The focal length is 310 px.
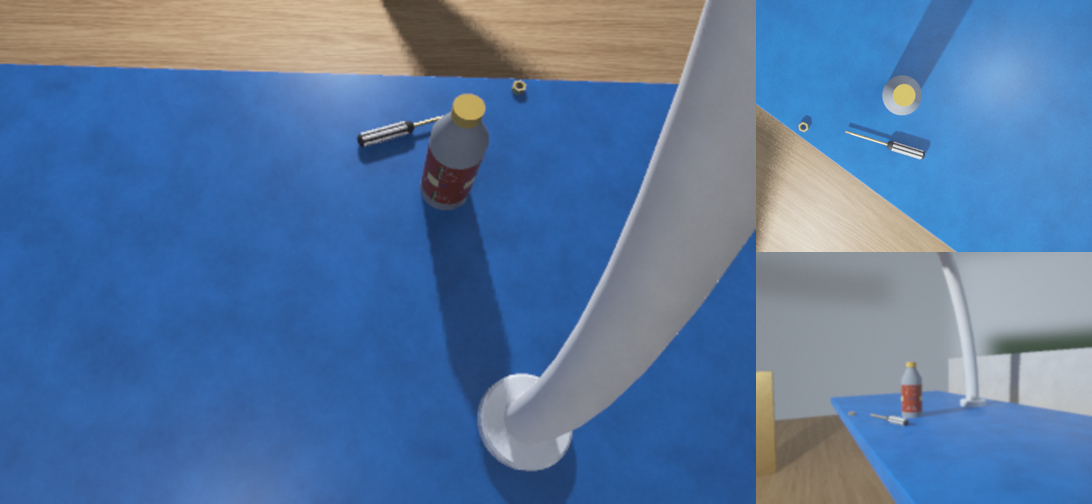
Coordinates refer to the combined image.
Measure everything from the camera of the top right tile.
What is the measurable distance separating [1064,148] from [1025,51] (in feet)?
0.645

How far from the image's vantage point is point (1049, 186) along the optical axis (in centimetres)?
62.3

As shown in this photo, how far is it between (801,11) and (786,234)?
1.151 meters

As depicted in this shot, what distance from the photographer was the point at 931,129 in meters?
0.582

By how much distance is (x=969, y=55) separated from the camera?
0.578 metres

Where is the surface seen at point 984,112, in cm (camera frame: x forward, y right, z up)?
(59.2, 11.0, 2.4)

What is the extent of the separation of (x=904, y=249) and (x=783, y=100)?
3.585 ft

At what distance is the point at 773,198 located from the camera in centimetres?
132.5

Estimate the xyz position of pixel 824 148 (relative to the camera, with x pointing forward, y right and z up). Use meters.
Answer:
(0.559, -0.185, -0.041)

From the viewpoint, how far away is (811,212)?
1354 millimetres

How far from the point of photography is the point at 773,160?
131.0 centimetres

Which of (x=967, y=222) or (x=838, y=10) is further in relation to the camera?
(x=967, y=222)

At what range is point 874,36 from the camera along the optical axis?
0.553 m

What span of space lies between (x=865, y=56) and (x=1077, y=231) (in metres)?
0.532

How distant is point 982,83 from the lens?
23.09 inches
